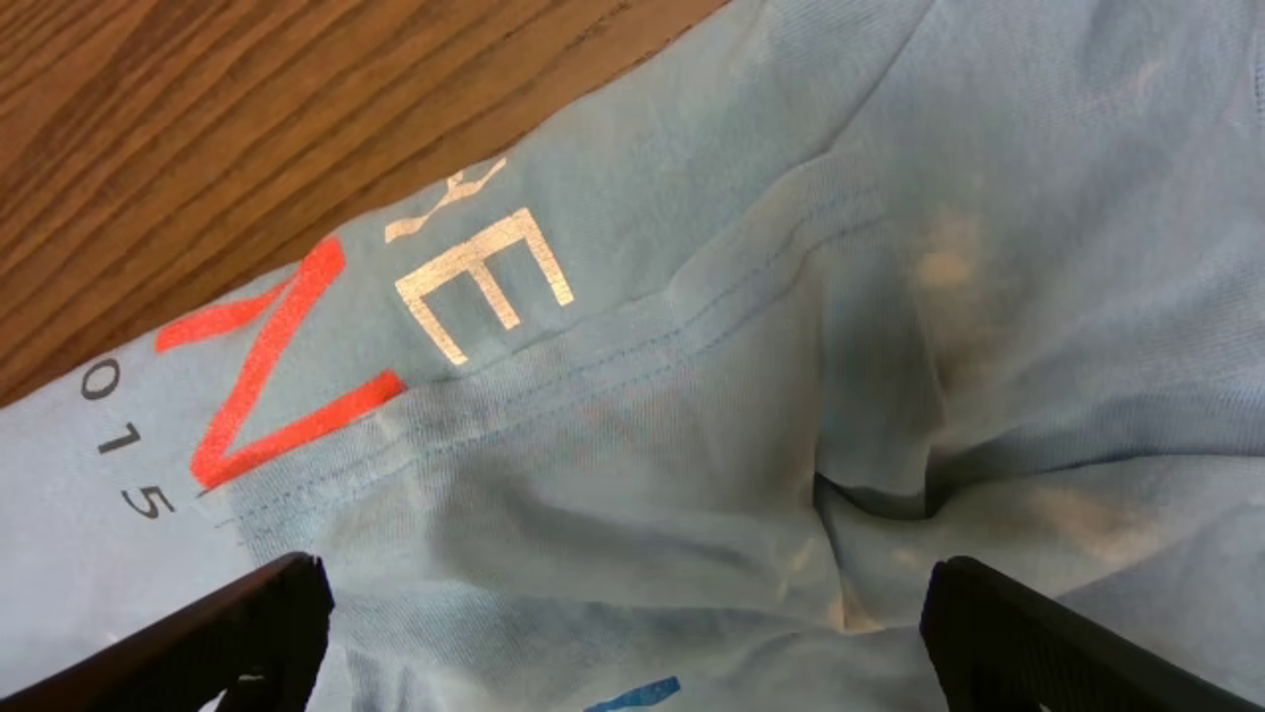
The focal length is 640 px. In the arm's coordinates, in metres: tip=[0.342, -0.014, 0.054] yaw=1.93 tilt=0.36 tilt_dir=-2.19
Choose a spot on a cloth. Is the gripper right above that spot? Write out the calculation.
Cloth: pixel (862, 258)
Spot straight below the gripper: (667, 494)
Error right in the image ≈ 0.038 m
Error up in the image ≈ 0.049 m
Image right, in the arm's axes = (cos(yaw), sin(yaw)) = (cos(1.93), sin(1.93)) = (-0.352, 0.936)
Image up, in the arm's axes = (-sin(yaw), cos(yaw)) = (-0.936, -0.352)
Move = error right × image right + error up × image up = 0.038 × (-0.352, 0.936) + 0.049 × (-0.936, -0.352) = (-0.059, 0.018) m
New position = tip + move = (0.342, -0.014) + (-0.059, 0.018) = (0.283, 0.004) m
Distance to move = √((-0.059)² + 0.018²) = 0.062 m
Lined up (within 0.02 m)? 0.062 ≥ 0.02, so no
